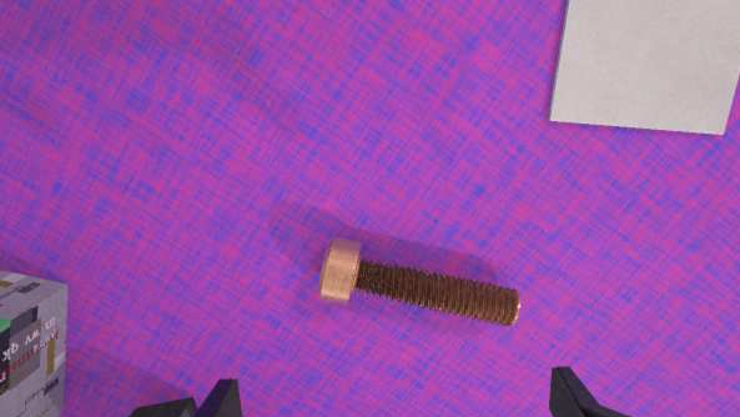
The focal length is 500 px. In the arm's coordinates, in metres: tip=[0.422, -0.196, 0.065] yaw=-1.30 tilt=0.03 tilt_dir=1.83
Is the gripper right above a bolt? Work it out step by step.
Bolt: at (413, 286)
Spot straight below the gripper: (398, 288)
Error right in the picture ≈ 0.008 m
Error up in the picture ≈ 0.002 m
Picture right, in the arm's axes = (cos(yaw), sin(yaw)) = (cos(-1.30), sin(-1.30)) = (0.267, -0.964)
Picture up, in the arm's axes = (-sin(yaw), cos(yaw)) = (0.964, 0.267)
Move = error right * picture right + error up * picture up = 0.008 * (0.267, -0.964) + 0.002 * (0.964, 0.267) = (0.004, -0.007) m
New position = tip + move = (0.422, -0.196) + (0.004, -0.007) = (0.426, -0.203) m
Distance to move = sqrt(0.004^2 + (-0.007)^2) = 0.008 m
Lined up (within 0.02 m)? 0.008 < 0.02, so yes
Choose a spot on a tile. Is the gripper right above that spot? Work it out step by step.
Tile: at (652, 63)
Spot straight below the gripper: (398, 288)
Error right in the picture ≈ 0.118 m
Error up in the picture ≈ 0.100 m
Picture right, in the arm's axes = (cos(yaw), sin(yaw)) = (cos(-1.30), sin(-1.30)) = (0.267, -0.964)
Picture up, in the arm's axes = (-sin(yaw), cos(yaw)) = (0.964, 0.267)
Move = error right * picture right + error up * picture up = 0.118 * (0.267, -0.964) + 0.100 * (0.964, 0.267) = (0.128, -0.087) m
New position = tip + move = (0.422, -0.196) + (0.128, -0.087) = (0.550, -0.283) m
Distance to move = sqrt(0.128^2 + (-0.087)^2) = 0.155 m
Lined up (within 0.02 m)? 0.155 >= 0.02, so no
